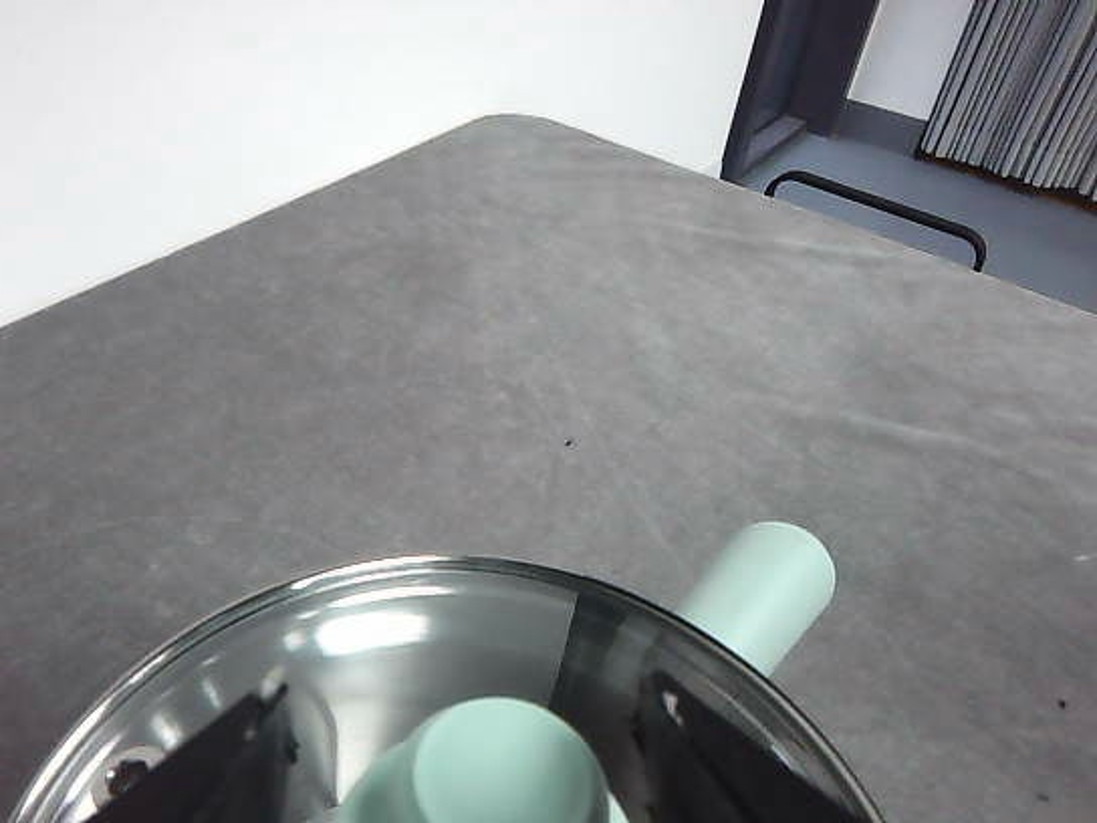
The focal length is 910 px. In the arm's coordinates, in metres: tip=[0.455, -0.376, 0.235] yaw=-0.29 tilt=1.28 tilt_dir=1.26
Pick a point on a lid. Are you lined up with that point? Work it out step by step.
Lid: at (378, 644)
Going straight down, the gripper lands at: (471, 747)
Gap right in the picture ≈ -0.019 m
Gap up in the picture ≈ 0.067 m
Picture right, in the arm's axes = (cos(yaw), sin(yaw)) = (cos(-0.29), sin(-0.29)) = (0.958, -0.286)
Picture up, in the arm's axes = (-sin(yaw), cos(yaw)) = (0.286, 0.958)
Move = gap right × picture right + gap up × picture up = -0.019 × (0.958, -0.286) + 0.067 × (0.286, 0.958) = (0.001, 0.070) m
Goal = tip + move = (0.455, -0.376) + (0.001, 0.070) = (0.456, -0.306) m
Distance to move = √(0.001² + 0.070²) = 0.070 m
Lined up (within 0.02 m)? 0.070 ≥ 0.02, so no
